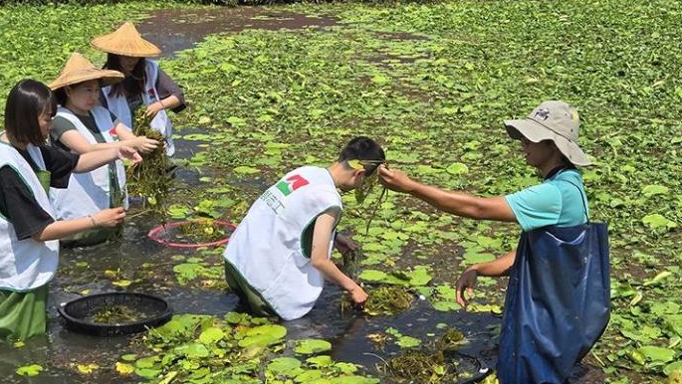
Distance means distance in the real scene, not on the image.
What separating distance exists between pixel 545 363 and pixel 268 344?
4.36 ft

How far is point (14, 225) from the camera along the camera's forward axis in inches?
205

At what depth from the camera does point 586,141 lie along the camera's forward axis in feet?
29.4

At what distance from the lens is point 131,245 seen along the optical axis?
6.98 metres

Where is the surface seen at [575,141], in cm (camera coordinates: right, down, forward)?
(98, -21, 488)

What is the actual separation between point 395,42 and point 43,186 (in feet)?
27.1

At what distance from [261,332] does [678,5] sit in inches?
454

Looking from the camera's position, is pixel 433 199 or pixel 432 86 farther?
pixel 432 86

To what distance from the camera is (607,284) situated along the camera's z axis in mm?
4877

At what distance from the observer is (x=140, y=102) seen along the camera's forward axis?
775 centimetres

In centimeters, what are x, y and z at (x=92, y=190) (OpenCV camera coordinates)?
(-146, -1, 683)

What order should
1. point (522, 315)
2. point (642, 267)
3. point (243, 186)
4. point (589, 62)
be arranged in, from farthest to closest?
point (589, 62) → point (243, 186) → point (642, 267) → point (522, 315)

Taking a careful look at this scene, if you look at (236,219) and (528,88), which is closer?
(236,219)

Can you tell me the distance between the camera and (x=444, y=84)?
11034 mm

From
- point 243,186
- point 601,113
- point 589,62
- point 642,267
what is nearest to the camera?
point 642,267

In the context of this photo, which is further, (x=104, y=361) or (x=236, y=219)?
(x=236, y=219)

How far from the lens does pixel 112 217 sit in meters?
5.31

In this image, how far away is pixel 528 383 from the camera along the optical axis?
4.91m

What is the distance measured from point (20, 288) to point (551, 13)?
1107cm

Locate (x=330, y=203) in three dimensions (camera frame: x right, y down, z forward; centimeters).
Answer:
(-5, 5, 546)

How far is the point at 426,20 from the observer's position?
14700 mm

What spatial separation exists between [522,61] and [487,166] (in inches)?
157

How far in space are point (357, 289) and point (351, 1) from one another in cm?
1143
